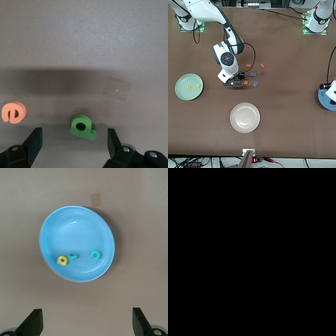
Prompt: Which of the blue plate seen at [77, 232] and the spot at [15, 292] is at the greater distance from the camera?
A. the blue plate seen at [77, 232] B. the spot at [15, 292]
Response: B

Prompt: What's the distance to the spot at [87, 236] from the camera position?
A. 0.081 m B. 0.176 m C. 0.385 m
Response: C

Prompt: Tell me the distance from the viewpoint to the spot at [146, 265].
A. 0.796 m B. 0.364 m
Response: B

Prompt: Which one is more distant from the lens: the spot at [85, 240] or the spot at [155, 211]?
A. the spot at [85, 240] B. the spot at [155, 211]
Response: A

